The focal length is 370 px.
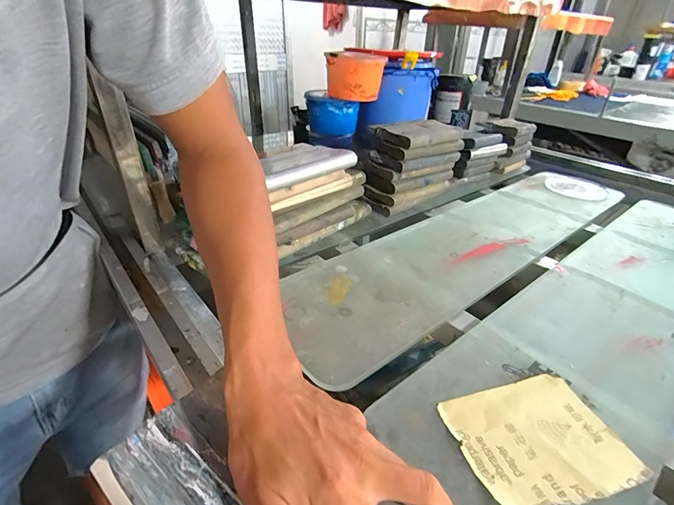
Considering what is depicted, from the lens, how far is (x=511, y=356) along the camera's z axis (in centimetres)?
41.7

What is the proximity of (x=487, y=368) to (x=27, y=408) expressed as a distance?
1.870 ft

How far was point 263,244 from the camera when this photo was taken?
319 mm

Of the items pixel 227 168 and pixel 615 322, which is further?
pixel 615 322

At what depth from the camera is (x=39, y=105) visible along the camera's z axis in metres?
0.254

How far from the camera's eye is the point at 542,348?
0.424m

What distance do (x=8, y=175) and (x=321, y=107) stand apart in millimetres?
598

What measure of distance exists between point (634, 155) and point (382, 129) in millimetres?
2153

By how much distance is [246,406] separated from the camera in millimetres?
248

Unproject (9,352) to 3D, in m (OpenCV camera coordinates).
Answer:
(-0.394, 0.121, 0.442)

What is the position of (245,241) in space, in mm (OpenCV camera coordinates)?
(-76, -9, 308)

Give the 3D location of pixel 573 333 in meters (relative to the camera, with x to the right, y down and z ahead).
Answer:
(0.290, 0.099, 0.450)

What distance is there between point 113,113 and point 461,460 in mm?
546

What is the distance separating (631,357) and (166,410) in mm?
487

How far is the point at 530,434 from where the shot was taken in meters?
0.336

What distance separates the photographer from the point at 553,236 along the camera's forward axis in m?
0.661

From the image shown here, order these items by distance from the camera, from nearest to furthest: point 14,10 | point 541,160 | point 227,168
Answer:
1. point 14,10
2. point 227,168
3. point 541,160

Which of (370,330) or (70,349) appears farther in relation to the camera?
(70,349)

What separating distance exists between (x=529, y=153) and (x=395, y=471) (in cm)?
96.8

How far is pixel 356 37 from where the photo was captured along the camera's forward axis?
258.3 centimetres

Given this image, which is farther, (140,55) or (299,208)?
(299,208)

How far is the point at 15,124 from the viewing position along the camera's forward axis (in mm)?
238

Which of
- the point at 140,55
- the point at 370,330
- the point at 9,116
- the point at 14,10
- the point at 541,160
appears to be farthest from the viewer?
the point at 541,160
